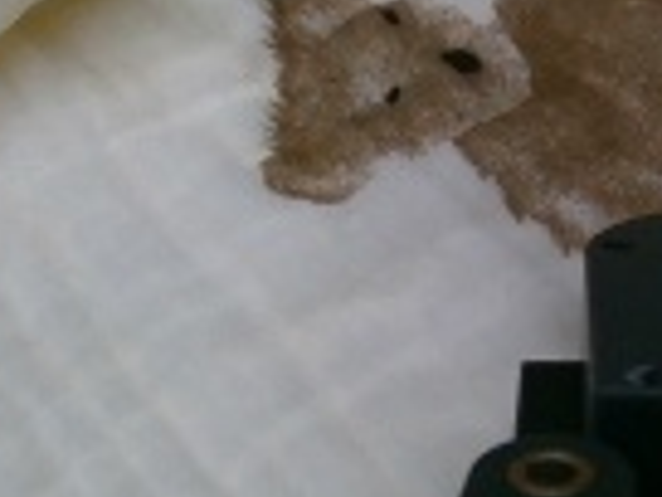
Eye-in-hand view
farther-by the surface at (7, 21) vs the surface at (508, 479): 7.6 cm
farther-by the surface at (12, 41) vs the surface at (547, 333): 3.3 cm
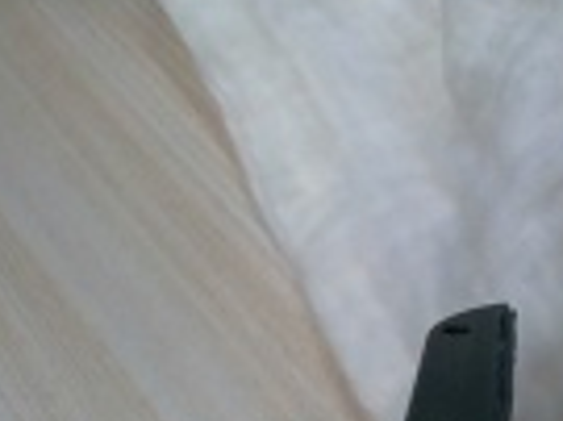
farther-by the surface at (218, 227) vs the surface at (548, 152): 5.5 cm
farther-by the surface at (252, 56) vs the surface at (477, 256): 6.2 cm
